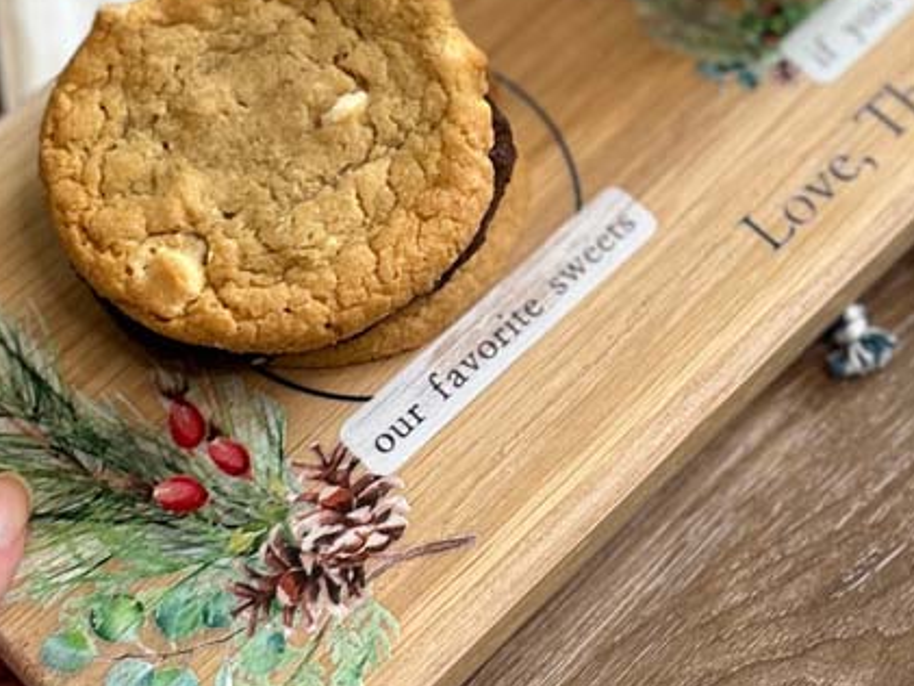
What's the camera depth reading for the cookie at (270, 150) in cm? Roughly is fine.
60 cm

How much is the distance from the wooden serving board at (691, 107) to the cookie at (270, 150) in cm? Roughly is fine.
8 cm

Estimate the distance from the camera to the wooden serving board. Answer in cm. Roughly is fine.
64 cm

